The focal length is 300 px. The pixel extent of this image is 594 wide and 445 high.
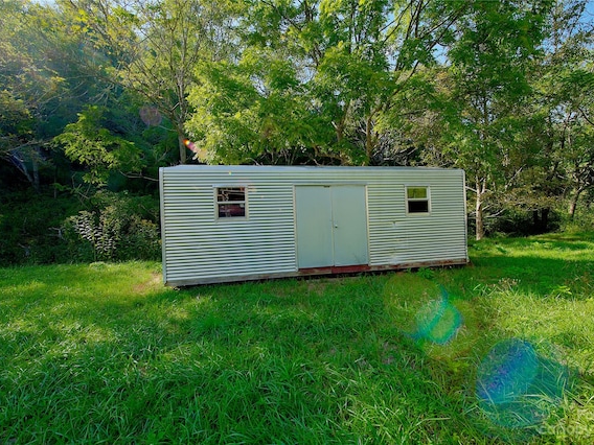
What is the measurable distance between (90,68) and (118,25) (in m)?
2.04

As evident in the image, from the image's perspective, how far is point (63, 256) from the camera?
29.5 feet

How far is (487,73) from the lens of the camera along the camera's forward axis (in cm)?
776

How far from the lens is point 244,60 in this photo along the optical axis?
27.9 feet

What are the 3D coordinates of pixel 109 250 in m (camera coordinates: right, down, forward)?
(-5.27, 0.78, 8.52)

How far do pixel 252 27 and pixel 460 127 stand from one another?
708cm

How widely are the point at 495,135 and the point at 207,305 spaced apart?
867 centimetres

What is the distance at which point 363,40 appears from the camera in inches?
334

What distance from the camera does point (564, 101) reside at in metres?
10.2

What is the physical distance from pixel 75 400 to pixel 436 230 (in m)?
6.49

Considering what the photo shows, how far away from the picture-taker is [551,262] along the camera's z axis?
6.58m

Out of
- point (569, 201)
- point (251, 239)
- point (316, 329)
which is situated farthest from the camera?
point (569, 201)

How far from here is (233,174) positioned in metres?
5.61

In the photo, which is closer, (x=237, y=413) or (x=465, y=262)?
(x=237, y=413)

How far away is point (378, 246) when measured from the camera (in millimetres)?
6254

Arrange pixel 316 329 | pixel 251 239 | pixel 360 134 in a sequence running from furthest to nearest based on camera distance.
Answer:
pixel 360 134
pixel 251 239
pixel 316 329

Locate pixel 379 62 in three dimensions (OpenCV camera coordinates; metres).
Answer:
(2.02, -3.96, 7.52)

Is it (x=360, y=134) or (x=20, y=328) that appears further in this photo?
(x=360, y=134)

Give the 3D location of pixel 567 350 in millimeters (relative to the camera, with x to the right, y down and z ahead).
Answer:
(2251, 1068, 2551)

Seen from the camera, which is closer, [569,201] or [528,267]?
[528,267]

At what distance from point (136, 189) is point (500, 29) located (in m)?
14.5

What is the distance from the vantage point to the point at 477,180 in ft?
36.3

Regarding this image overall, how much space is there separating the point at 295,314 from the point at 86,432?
7.22 feet
